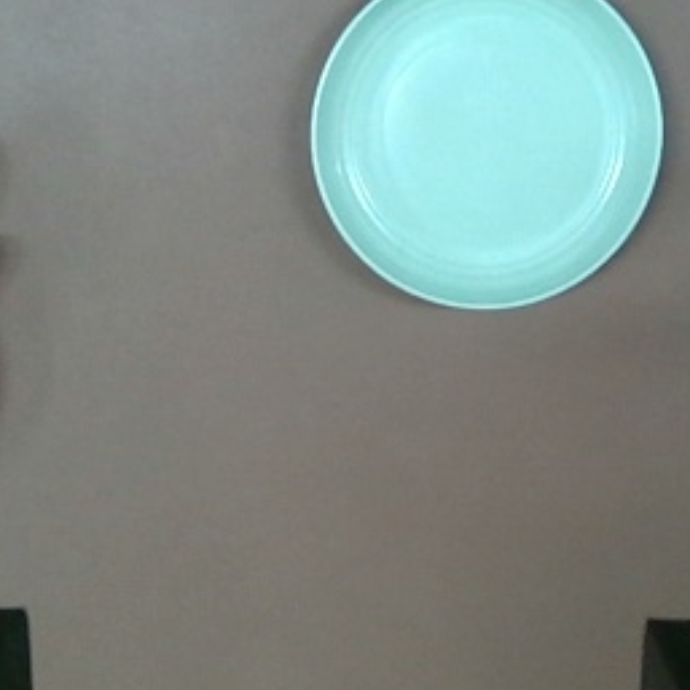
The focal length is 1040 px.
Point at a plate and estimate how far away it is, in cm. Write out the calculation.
Pixel: (487, 111)
Edges: (312, 132), (661, 132)
Apparent span = 661 − 312 = 349 px
Real span ≈ 19.9 cm
Distance from the camera = focal length × real span / apparent span = 1040 × 19.9 / 349 = 59.3 cm
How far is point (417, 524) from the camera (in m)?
0.666
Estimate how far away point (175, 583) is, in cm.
67.8
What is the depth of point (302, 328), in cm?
64.2
